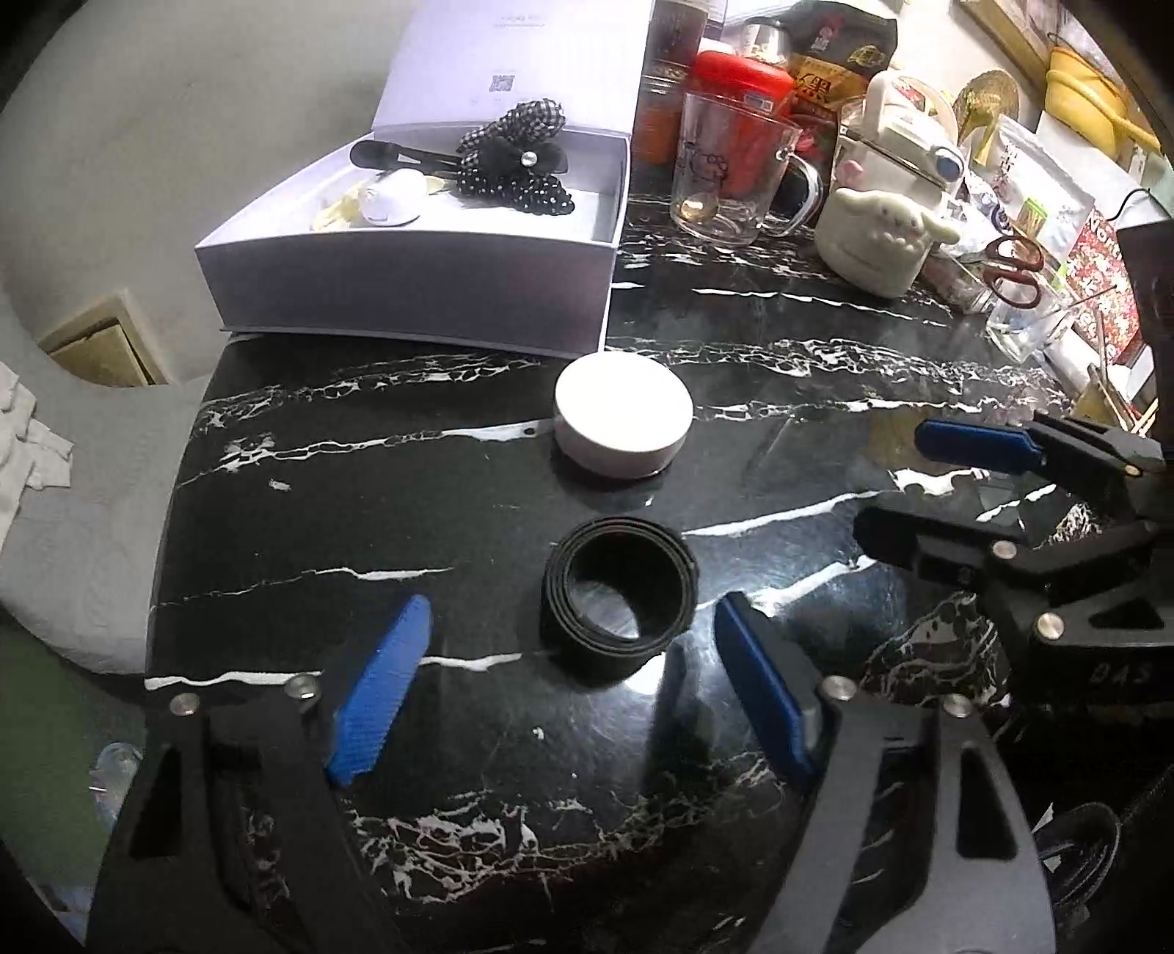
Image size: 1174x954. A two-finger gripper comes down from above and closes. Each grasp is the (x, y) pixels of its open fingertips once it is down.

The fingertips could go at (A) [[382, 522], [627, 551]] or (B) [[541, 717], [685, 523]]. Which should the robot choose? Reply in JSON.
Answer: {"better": "B", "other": "finger_hits_object"}

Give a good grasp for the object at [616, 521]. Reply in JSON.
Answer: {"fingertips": [[519, 558], [703, 653]]}

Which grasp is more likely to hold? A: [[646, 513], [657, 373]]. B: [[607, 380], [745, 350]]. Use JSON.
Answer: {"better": "A", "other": "finger_hits_object"}

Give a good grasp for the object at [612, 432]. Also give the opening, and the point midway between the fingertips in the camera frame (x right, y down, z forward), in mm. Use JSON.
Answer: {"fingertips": [[528, 405], [706, 451]], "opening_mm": 73, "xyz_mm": [17, -17, 174]}

